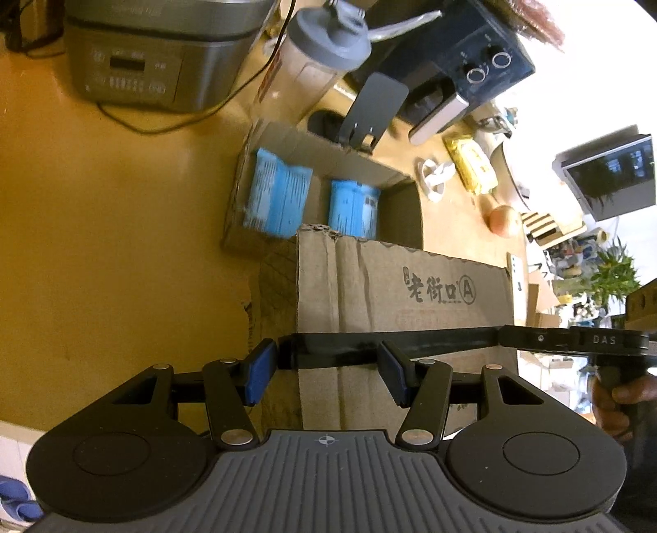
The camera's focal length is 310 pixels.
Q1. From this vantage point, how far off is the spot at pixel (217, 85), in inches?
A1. ~9.2 in

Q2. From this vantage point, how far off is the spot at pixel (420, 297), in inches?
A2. ~7.3 in

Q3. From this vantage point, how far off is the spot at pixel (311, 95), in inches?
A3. ~11.2 in

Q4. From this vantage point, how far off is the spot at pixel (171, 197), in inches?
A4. ~10.6 in

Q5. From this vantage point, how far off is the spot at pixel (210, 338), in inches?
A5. ~11.2 in

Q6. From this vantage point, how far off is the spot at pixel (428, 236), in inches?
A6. ~20.2 in

